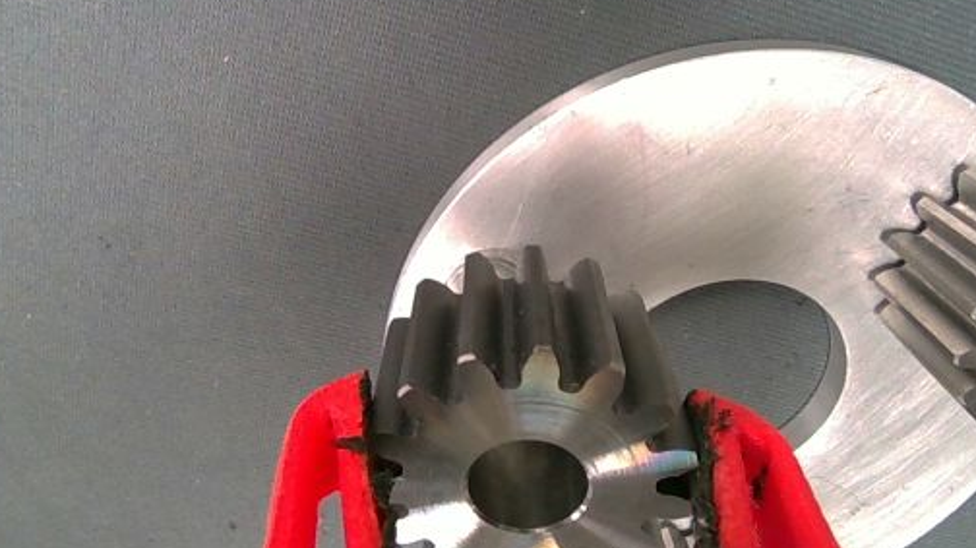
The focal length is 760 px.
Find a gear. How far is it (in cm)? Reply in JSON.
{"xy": [531, 426], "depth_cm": 8.5}
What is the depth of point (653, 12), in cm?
13.2
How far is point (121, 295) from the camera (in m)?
0.153
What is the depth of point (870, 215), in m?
0.139
